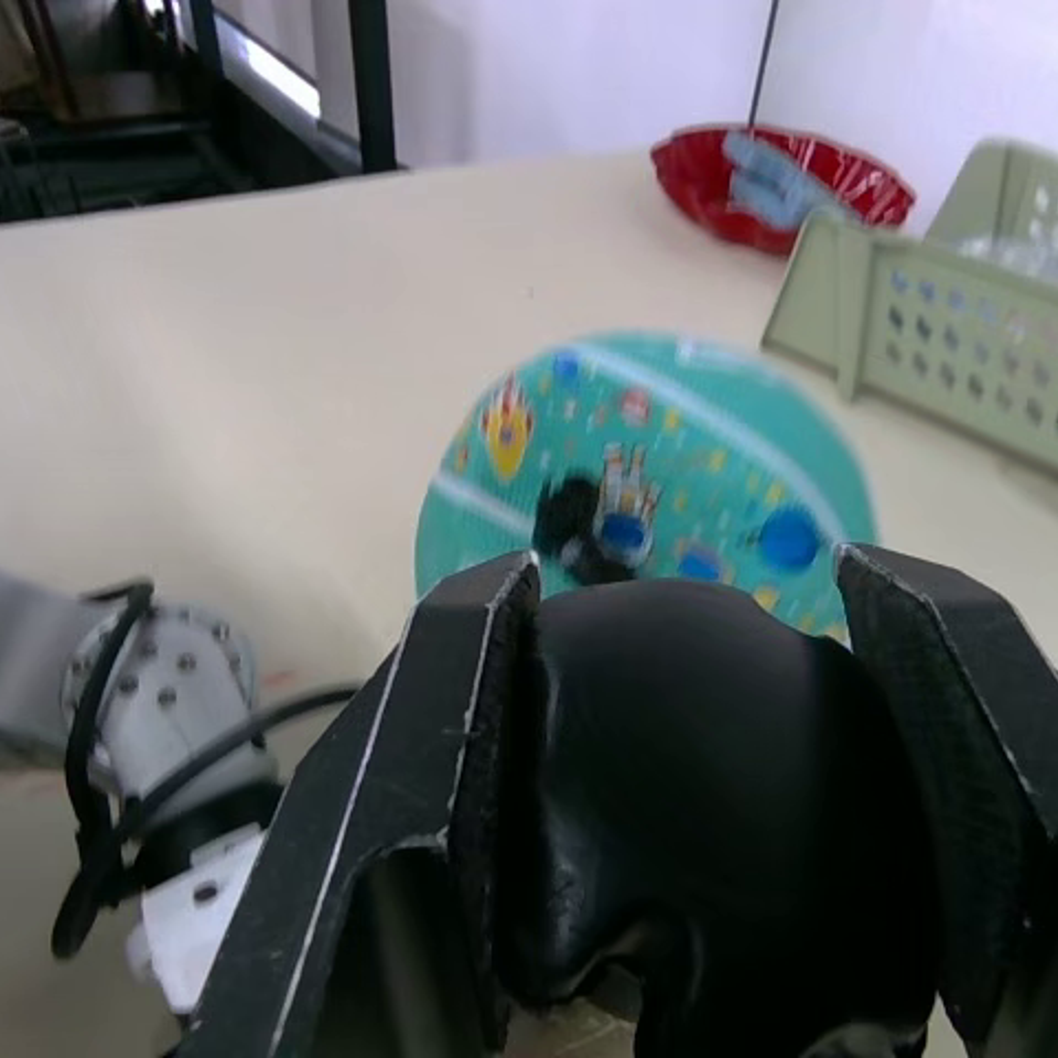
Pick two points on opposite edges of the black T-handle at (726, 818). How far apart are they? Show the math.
True size ≈ 3.3 cm
Edge pixels: (516, 818), (924, 818)
Size in the image = 924 − 516 = 408 px
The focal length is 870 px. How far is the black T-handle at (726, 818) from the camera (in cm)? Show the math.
Distance = focal length × true size ÷ size in the image = 870 × 3.3 ÷ 408 = 7.0 cm
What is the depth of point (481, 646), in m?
0.068
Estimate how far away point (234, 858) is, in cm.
24.3
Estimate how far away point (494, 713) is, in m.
0.068
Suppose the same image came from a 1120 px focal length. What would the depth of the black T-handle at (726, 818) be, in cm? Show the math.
Distance = focal length × true size ÷ size in the image = 1120 × 3.3 ÷ 408 = 9.1 cm
